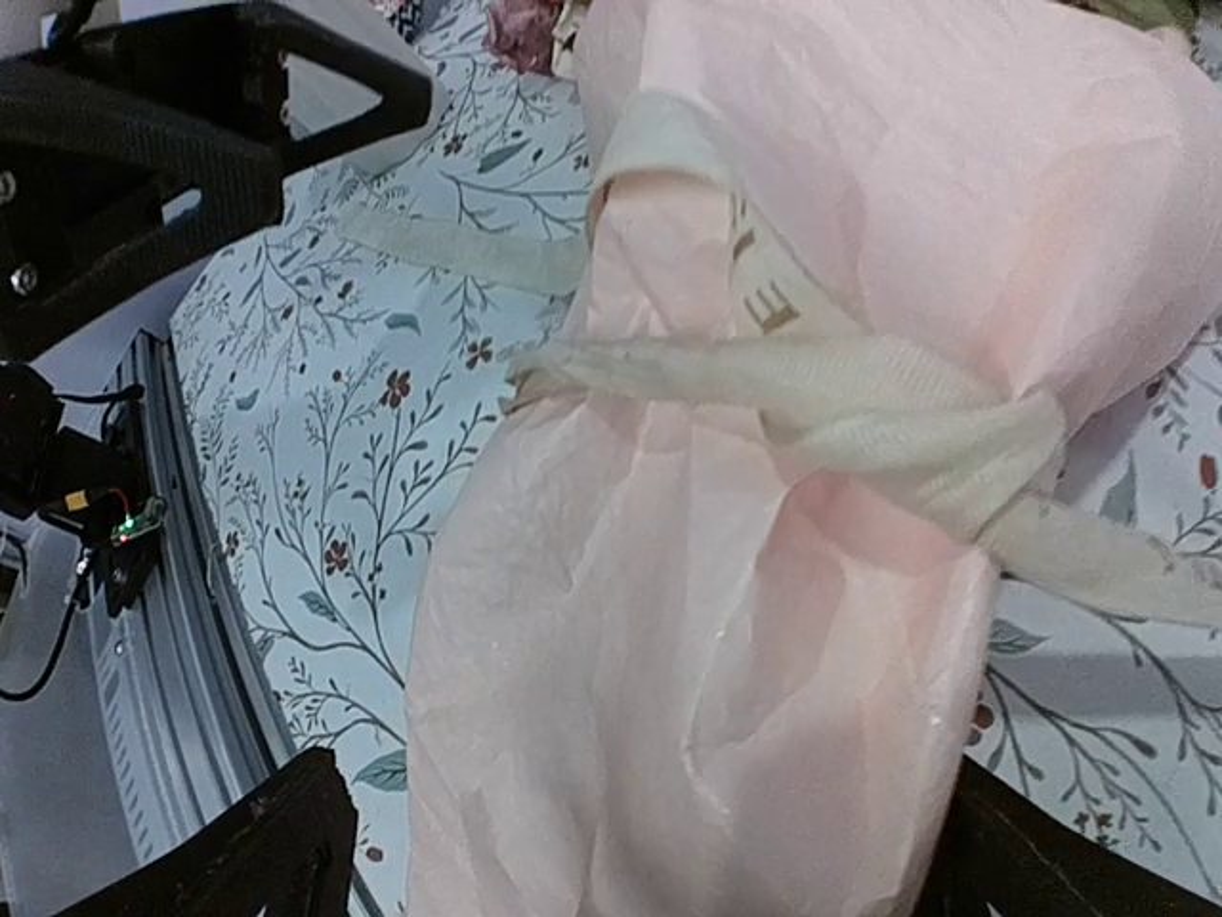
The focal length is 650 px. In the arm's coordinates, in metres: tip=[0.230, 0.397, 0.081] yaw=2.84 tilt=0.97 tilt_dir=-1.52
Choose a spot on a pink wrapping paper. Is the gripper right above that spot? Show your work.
Pink wrapping paper: at (728, 772)
Where the gripper would land: (751, 764)
Error right in the image ≈ 0.017 m (measured in the arm's xy plane; from this camera angle, the point appears left of the landing spot)
Error up in the image ≈ 0.002 m
Image right, in the arm's axes = (cos(yaw), sin(yaw)) = (cos(2.84), sin(2.84)) = (-0.955, 0.297)
Image up, in the arm's axes = (-sin(yaw), cos(yaw)) = (-0.297, -0.955)
Move = error right × image right + error up × image up = 0.017 × (-0.955, 0.297) + 0.002 × (-0.297, -0.955) = (-0.017, 0.003) m
Target = tip + move = (0.230, 0.397) + (-0.017, 0.003) = (0.213, 0.400) m
Distance to move = √((-0.017)² + 0.003²) = 0.017 m
Lined up (within 0.02 m)? 0.017 < 0.02, so yes
